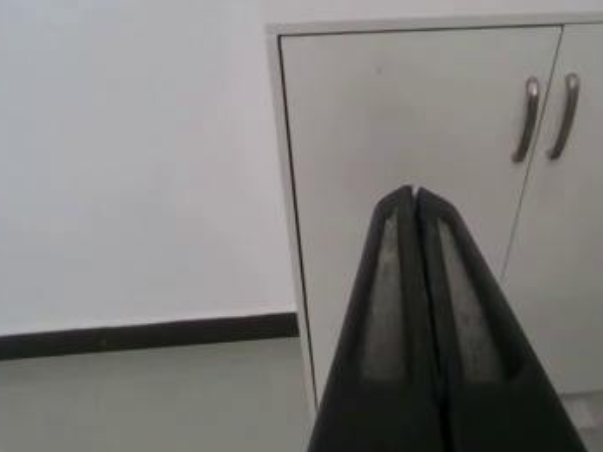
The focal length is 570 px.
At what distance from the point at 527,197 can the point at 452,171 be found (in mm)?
94

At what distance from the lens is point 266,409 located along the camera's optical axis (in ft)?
3.236

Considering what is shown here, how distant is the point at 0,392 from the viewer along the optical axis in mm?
1054

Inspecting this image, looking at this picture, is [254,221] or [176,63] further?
[254,221]

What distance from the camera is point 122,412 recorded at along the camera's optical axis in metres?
1.007

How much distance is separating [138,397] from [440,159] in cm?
74.5

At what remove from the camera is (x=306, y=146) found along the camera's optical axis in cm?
49.1

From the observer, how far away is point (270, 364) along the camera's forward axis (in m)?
1.044

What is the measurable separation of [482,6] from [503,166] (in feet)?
0.502

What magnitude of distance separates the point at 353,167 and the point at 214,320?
0.614m

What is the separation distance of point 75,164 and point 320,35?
518 mm

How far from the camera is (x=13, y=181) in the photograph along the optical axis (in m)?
0.846

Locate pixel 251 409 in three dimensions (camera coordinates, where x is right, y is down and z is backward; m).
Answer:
(-0.085, 0.314, -0.989)

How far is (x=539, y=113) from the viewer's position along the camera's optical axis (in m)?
0.489

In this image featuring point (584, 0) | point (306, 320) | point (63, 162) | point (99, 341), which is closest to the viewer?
point (584, 0)

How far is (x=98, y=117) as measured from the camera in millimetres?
782

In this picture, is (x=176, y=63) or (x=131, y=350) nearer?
(x=176, y=63)

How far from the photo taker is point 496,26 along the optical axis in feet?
1.432

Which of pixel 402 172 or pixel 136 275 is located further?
pixel 136 275

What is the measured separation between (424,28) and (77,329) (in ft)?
2.812

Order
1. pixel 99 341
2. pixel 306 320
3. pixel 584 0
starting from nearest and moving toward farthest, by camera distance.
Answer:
pixel 584 0 → pixel 306 320 → pixel 99 341

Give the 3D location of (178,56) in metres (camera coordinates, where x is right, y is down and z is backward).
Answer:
(-0.150, -0.209, -0.727)

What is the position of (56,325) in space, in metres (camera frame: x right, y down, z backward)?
(-0.425, 0.175, -1.050)
